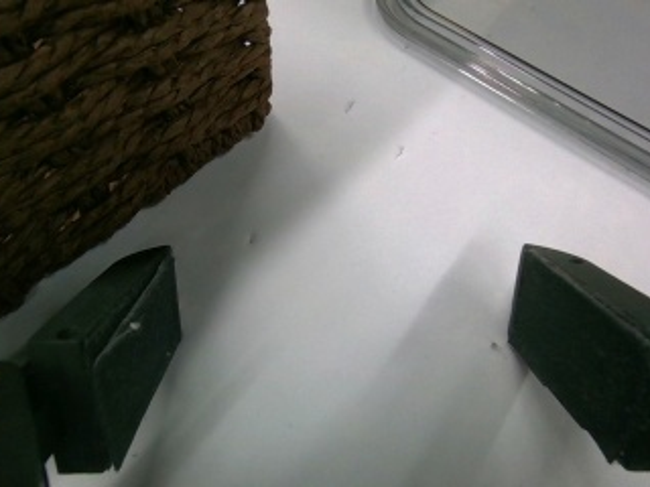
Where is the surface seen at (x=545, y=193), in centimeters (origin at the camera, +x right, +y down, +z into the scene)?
(6.0, -1.4, 12.2)

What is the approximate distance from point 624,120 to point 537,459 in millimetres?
102

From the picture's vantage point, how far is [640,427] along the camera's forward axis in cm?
6.3

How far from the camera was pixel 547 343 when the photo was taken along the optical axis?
0.08 m

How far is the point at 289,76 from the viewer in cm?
14.0

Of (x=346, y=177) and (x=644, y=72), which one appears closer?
(x=346, y=177)

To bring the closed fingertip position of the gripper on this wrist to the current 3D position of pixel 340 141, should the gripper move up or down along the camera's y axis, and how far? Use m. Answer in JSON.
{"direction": "up", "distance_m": 0.037}

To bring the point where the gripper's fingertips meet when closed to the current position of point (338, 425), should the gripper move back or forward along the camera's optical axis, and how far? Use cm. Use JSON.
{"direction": "back", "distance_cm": 2.2}

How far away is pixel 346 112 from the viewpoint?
133 mm

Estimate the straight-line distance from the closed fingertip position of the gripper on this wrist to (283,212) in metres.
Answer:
0.02

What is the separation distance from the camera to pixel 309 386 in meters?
0.10

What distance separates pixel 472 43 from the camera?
0.488 ft

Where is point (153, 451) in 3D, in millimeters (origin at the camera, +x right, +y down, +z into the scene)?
(-35, 42, 87)

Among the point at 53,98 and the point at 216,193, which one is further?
the point at 216,193

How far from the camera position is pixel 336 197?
0.12 m

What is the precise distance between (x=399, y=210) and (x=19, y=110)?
0.09 meters

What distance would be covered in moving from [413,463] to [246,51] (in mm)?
98

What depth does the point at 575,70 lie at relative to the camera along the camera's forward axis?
146mm

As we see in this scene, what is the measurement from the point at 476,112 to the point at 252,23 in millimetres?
73

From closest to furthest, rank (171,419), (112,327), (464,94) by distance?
(112,327)
(171,419)
(464,94)

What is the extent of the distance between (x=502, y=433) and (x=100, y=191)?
3.94 inches

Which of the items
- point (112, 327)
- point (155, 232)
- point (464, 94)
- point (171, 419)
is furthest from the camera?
point (464, 94)

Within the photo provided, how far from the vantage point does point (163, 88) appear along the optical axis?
0.09 metres

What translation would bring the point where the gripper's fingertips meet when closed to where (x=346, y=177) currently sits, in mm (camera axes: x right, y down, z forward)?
(2, -26, 8)

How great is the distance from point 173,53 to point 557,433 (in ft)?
0.37

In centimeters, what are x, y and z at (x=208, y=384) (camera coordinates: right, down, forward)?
(-2.5, 3.0, 9.4)

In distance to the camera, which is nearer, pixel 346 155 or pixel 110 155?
pixel 110 155
